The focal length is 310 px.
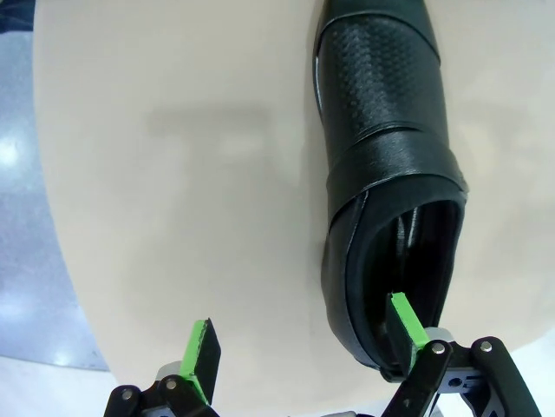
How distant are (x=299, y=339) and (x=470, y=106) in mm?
244

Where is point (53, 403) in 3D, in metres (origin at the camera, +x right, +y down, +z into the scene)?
(-1.582, 1.326, 1.497)

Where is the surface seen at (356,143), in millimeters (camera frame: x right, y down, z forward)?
(36, -32, 141)

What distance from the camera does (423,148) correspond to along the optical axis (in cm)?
12.8

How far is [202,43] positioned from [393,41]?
119 mm

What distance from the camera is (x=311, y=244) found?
0.233 m

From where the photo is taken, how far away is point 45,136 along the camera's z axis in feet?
0.605

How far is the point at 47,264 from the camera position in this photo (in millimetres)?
1165

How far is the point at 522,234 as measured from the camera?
0.259 m

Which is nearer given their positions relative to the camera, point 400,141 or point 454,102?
point 400,141

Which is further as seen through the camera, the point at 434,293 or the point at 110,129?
the point at 110,129

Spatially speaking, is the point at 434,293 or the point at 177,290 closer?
the point at 434,293

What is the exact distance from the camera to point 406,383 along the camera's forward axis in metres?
0.081

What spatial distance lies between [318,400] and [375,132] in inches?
11.14

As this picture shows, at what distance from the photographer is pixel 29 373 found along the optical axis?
1400 mm

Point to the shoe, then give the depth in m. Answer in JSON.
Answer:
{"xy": [388, 166], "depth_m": 0.128}

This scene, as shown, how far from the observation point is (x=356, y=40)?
14.8 centimetres

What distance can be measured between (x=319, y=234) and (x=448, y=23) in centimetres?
19.8
